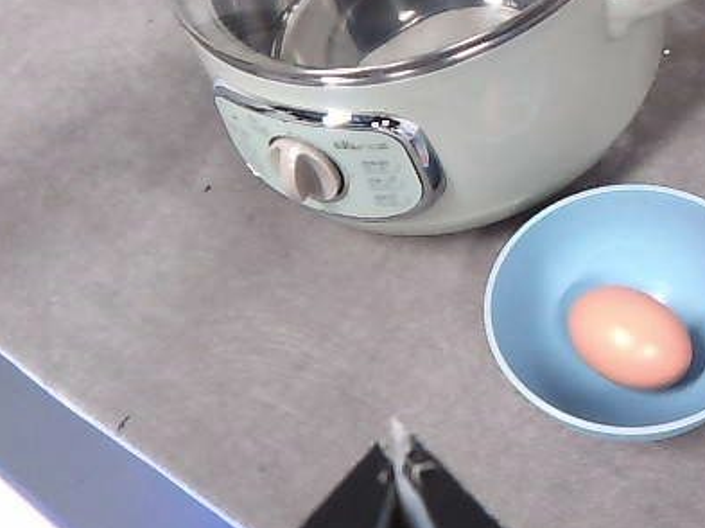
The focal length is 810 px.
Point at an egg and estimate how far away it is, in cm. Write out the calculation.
Position in the image: (626, 334)
Endpoints: (569, 307), (688, 367)
Size in the image = √((688 - 569)² + (367 - 307)²) = 133 px
Physical size ≈ 5.8 cm
Depth = focal length × physical size / size in the image = 810 × 5.8 / 133 = 35.3 cm
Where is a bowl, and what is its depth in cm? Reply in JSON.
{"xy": [662, 243], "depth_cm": 38.2}
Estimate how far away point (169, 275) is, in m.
0.485
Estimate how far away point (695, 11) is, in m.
0.481
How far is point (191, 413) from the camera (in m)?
0.435
